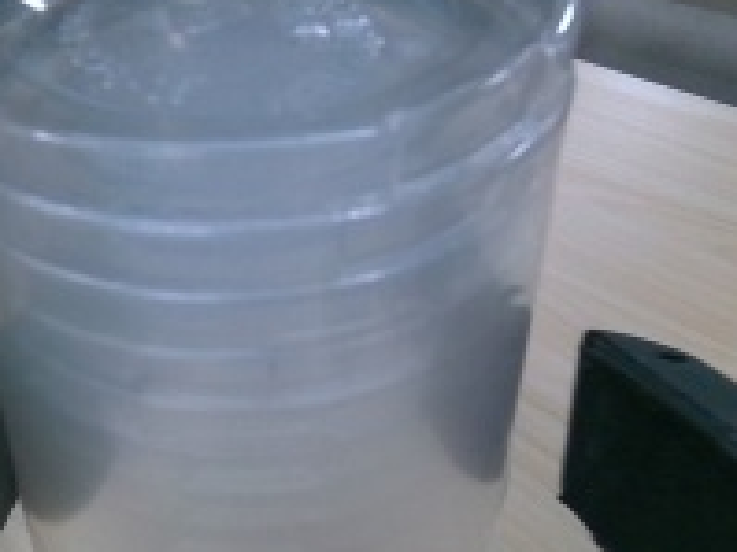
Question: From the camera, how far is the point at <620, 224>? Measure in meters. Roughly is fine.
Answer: The point at <620, 224> sits about 0.36 meters away.

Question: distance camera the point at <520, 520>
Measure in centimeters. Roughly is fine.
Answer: It's roughly 25 centimeters from the lens.

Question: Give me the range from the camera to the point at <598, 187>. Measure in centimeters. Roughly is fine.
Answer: Its depth is about 38 centimeters.

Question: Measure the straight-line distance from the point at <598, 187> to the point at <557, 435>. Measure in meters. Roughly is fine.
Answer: roughly 0.15 meters

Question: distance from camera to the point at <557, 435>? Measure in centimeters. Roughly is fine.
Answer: 27 centimeters.

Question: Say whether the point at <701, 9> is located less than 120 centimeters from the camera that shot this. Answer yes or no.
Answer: no

